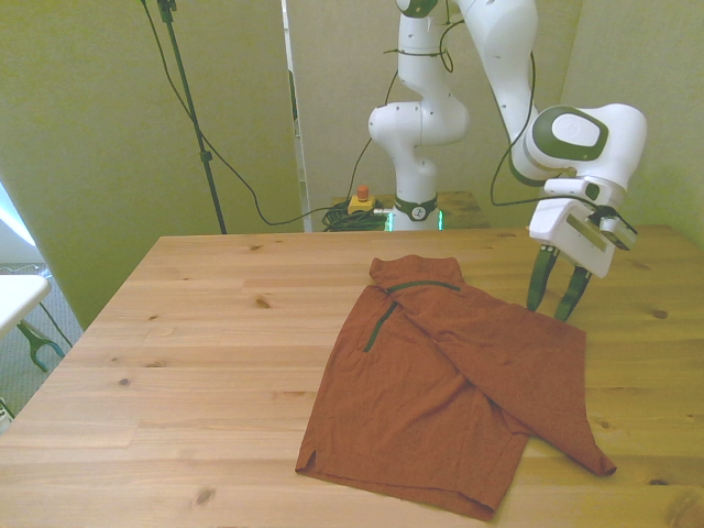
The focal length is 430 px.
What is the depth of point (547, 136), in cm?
65.7
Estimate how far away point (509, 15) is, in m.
0.686
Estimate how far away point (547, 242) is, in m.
0.648
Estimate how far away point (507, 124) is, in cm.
79.8
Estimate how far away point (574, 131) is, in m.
0.648
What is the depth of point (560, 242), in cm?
63.8
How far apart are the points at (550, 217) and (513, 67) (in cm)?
31.1
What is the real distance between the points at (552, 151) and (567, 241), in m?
0.141
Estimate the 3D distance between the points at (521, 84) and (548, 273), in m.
0.367
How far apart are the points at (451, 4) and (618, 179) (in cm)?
45.9
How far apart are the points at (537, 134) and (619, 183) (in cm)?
14.2
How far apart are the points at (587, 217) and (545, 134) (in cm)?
14.2
